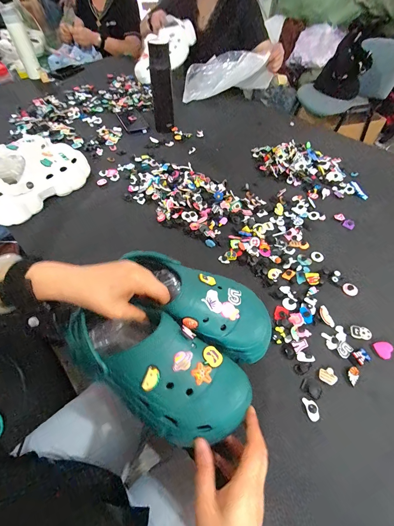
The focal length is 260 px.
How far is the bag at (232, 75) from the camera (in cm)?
97.0
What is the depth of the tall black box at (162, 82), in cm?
79.3
